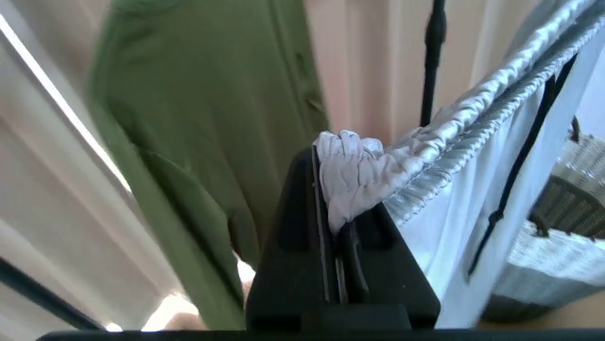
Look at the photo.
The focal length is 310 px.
**What distance separates the spot at pixel (353, 109) from the camera? Reply in plain English.**
750 mm.

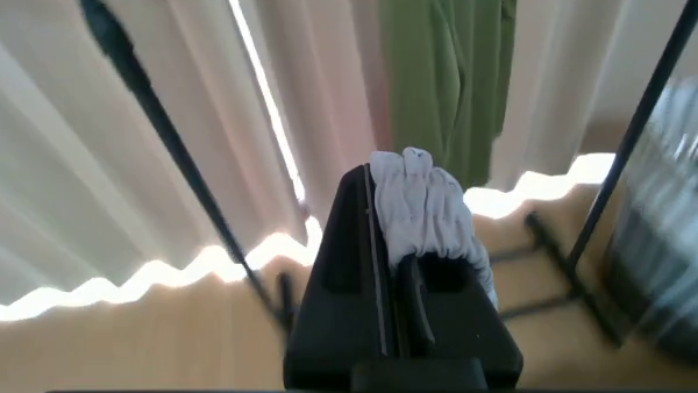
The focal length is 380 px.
**What distance separates the spot at pixel (183, 349) from the camera? Reply in plain English.**
891 mm.

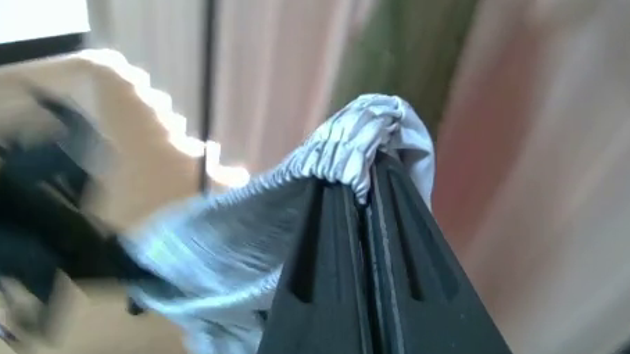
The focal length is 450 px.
**What distance separates the spot at pixel (444, 175) from the camera? Reply in plain English.**
720 mm.

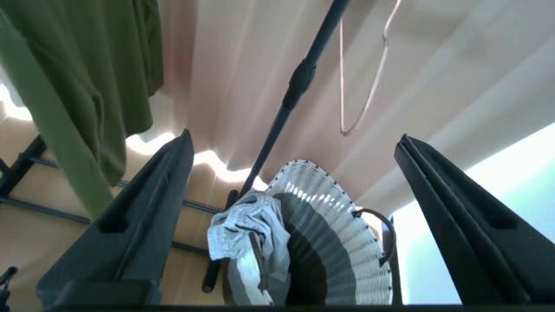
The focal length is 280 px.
**What distance separates the spot at pixel (67, 235) from the camera? Reply in plain English.**
780 mm.

